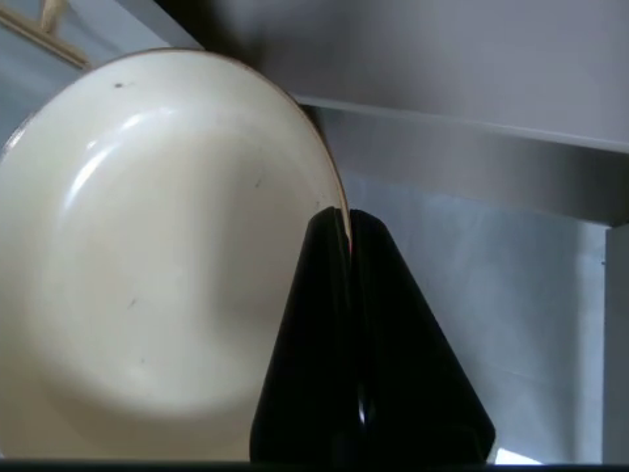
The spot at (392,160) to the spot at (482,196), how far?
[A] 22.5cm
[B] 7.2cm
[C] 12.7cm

[C]

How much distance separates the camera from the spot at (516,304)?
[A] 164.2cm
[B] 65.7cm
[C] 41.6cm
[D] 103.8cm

[B]

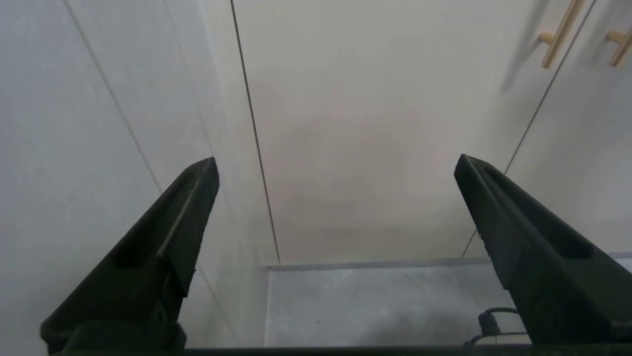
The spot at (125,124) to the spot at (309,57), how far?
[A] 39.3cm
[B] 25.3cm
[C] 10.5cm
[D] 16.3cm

[B]

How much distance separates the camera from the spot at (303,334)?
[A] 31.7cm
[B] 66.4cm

[B]

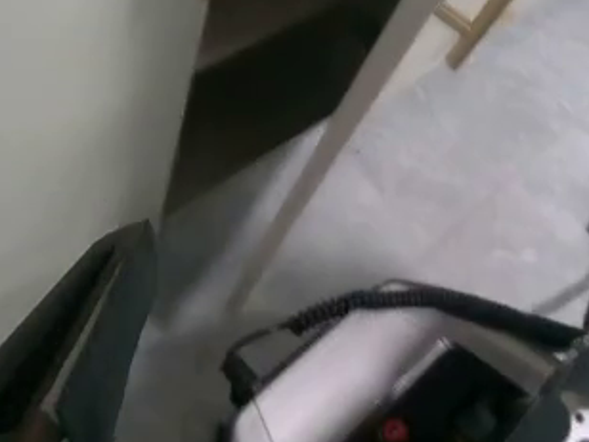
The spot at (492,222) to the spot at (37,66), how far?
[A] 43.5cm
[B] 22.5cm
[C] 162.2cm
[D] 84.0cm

[D]

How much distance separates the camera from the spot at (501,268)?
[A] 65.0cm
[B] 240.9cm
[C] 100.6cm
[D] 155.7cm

[C]

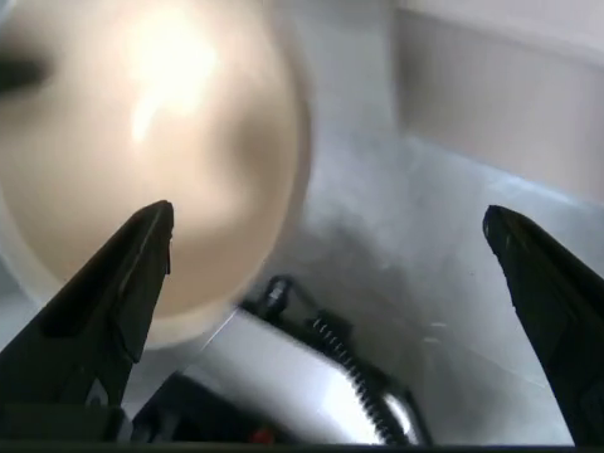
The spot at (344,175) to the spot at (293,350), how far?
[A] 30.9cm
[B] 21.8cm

[A]

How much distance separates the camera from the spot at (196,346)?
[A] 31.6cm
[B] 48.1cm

[B]

